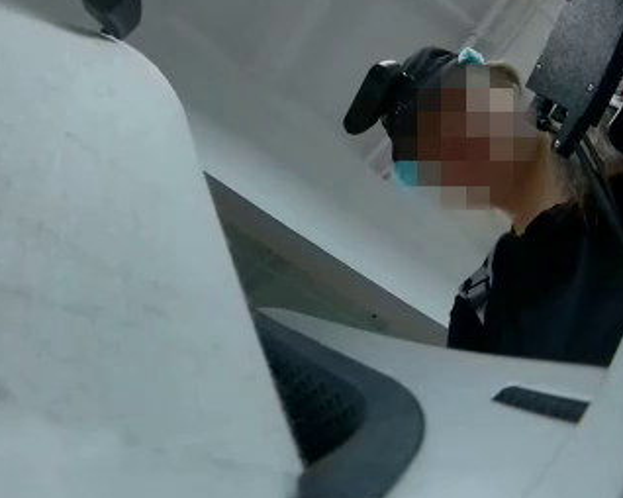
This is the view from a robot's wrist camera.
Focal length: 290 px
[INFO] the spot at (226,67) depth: 2.1 m.
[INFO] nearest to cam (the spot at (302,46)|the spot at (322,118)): The spot at (302,46).
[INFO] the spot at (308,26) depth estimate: 1.8 m.
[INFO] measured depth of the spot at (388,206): 2.4 m.
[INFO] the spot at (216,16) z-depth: 1.8 m.
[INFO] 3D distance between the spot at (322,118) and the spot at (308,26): 0.8 m.
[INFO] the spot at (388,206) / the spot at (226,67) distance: 1.8 m.
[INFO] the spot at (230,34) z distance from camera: 1.9 m.
